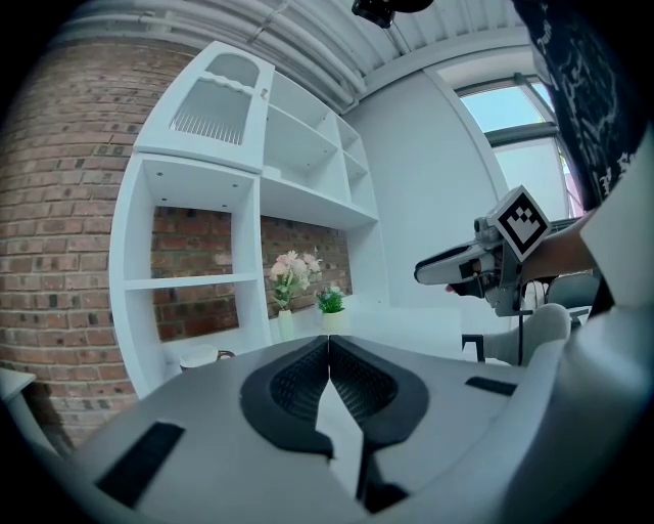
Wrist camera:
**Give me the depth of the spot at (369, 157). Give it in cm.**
90.6 cm

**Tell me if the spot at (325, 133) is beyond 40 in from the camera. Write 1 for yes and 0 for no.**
0

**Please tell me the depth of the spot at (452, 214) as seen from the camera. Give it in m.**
0.686 m

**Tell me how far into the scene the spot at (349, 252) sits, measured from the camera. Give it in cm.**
100.1 cm

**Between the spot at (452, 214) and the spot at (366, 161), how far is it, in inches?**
23.7 in

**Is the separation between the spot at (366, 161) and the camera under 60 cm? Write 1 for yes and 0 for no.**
0

